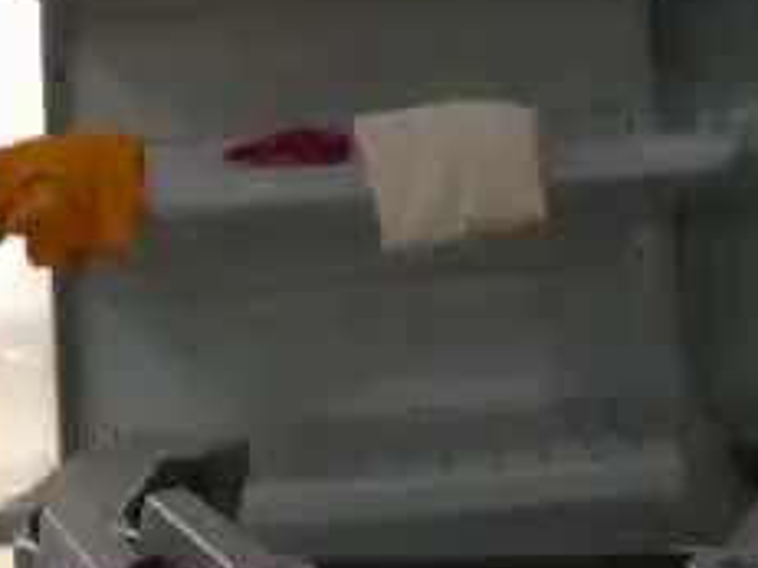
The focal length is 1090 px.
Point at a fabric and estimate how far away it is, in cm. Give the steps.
Location: (451, 155)
Endpoints: (369, 185), (541, 156)
Apparent size = √((541 - 369)² + (185 - 156)²) = 174 px
True size ≈ 19.5 cm
Depth = focal length × true size / apparent size = 1090 × 19.5 / 174 = 122.2 cm
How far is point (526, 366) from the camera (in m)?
1.588
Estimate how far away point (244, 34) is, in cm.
162.9
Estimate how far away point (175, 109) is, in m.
1.631
